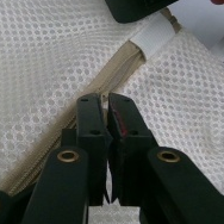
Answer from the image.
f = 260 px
Find the depth of the spot at pixel (207, 67). Tell me briefly.
Roughly 17.1cm.
Depth estimate for the zipper near (105, 80), please. Tell me briefly.
13.7cm, roughly.
Camera-to-spot at pixel (148, 57) range? Tell me briefly.
It's 15.5cm away.
Am I right that the spot at pixel (206, 218) is closer to the camera than the spot at pixel (88, 80), or not? Yes or no?
Yes
Which lies at a shorter distance from the camera: the spot at pixel (1, 104) or the spot at pixel (38, 55)? Tell me briefly.
The spot at pixel (1, 104) is in front.
Say the depth of the spot at pixel (99, 88). Tell me briefly.
That's 13.4cm.
